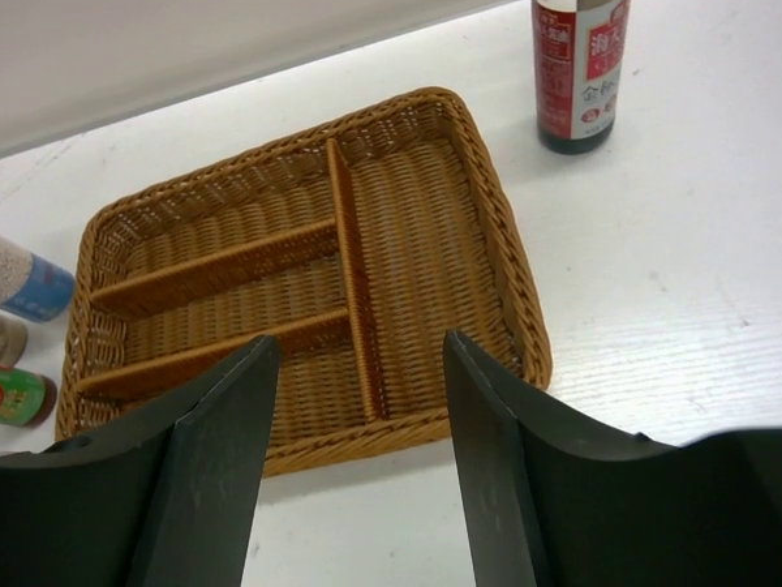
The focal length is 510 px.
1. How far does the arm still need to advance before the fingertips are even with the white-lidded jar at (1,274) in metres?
0.214
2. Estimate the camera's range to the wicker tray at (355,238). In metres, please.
0.445
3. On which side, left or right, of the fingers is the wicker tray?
left
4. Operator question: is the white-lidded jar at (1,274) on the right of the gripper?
no
